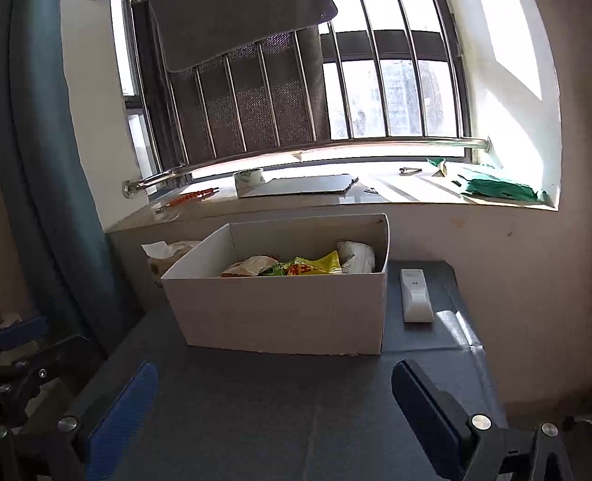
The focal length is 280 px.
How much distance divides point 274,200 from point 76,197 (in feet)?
1.678

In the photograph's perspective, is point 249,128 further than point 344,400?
Yes

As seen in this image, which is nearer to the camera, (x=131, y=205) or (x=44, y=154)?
(x=44, y=154)

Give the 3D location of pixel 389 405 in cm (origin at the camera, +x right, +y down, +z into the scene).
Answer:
(10.6, 17.3, 25.9)

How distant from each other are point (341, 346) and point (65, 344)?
0.301 m

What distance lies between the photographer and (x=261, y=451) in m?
0.224

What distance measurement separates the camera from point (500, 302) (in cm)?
54.0

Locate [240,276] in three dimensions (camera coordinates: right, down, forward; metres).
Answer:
(-0.077, 0.049, 0.389)

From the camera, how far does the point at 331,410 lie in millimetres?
266

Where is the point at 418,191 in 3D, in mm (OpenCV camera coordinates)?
(270, -113, 585)

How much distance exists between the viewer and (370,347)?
1.083 feet

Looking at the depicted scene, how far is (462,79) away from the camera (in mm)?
783

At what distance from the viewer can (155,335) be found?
1.388 feet

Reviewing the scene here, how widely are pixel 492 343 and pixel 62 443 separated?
82.3 centimetres

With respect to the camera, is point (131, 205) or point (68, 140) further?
point (131, 205)

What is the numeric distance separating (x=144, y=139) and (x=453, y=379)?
1221 mm

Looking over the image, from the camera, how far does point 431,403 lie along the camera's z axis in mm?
73

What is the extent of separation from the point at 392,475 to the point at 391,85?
0.985 m

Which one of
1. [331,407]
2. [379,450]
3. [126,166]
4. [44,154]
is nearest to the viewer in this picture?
[379,450]

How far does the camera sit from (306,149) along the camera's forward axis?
3.112 ft

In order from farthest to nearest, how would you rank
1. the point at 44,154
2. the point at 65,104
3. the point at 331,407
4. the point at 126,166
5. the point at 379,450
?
1. the point at 126,166
2. the point at 65,104
3. the point at 44,154
4. the point at 331,407
5. the point at 379,450

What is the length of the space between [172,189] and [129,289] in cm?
55.4

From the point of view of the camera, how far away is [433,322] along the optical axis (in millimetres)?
368
